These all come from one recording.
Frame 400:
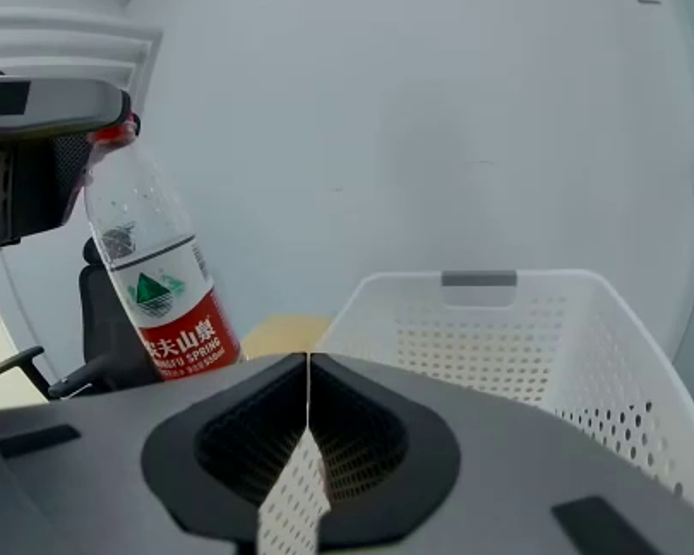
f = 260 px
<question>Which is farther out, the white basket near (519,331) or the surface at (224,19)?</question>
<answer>the surface at (224,19)</answer>
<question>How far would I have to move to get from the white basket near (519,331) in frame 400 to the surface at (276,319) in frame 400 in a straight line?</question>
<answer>53.9 centimetres</answer>
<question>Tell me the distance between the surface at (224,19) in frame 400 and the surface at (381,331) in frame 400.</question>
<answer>117.7 centimetres</answer>
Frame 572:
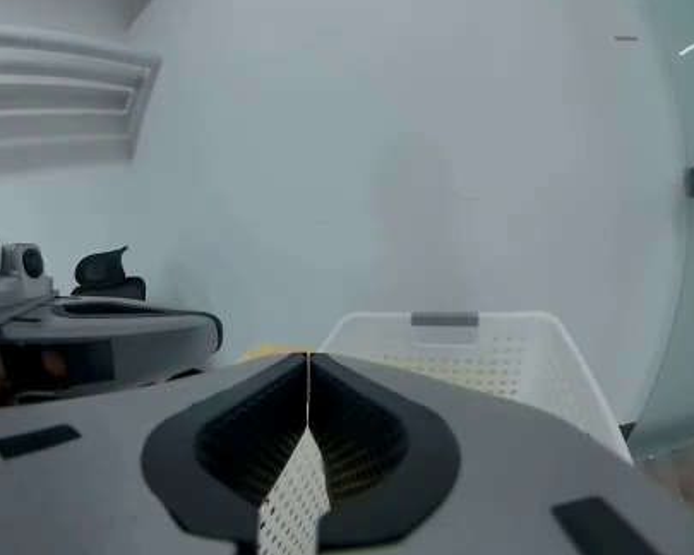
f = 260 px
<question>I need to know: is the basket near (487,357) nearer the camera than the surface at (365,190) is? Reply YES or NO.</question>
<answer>YES</answer>
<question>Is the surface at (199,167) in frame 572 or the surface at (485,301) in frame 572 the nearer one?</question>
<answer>the surface at (485,301) in frame 572</answer>
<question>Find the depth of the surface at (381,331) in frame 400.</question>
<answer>33.5 centimetres</answer>
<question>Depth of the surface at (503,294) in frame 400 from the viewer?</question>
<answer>26.7 centimetres</answer>
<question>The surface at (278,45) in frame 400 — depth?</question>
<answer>61.9 centimetres</answer>
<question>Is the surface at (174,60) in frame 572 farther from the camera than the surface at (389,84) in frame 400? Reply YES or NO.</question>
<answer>YES</answer>
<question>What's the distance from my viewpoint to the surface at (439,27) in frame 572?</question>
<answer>50.2 centimetres</answer>
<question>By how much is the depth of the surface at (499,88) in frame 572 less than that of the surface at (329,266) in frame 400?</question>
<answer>41.6 centimetres</answer>
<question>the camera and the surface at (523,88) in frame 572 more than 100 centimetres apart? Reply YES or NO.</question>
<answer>NO</answer>
